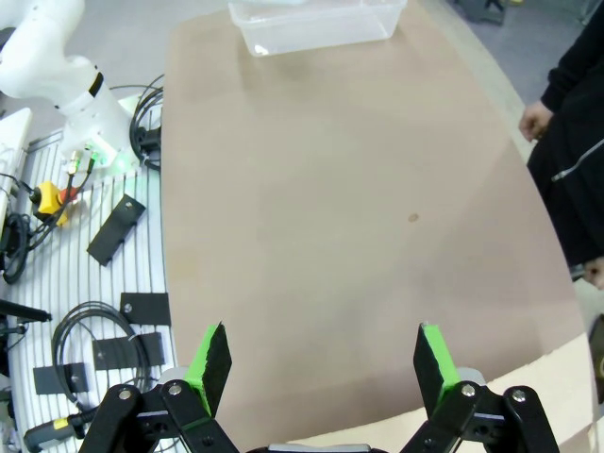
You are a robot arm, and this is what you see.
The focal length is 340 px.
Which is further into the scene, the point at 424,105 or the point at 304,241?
The point at 424,105.
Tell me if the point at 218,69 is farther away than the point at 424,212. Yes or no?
Yes.
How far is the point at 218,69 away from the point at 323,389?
22.6 inches.
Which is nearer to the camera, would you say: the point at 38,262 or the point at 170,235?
The point at 170,235.
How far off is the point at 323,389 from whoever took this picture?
15.4 inches.
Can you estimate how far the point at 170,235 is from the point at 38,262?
17.8 inches.
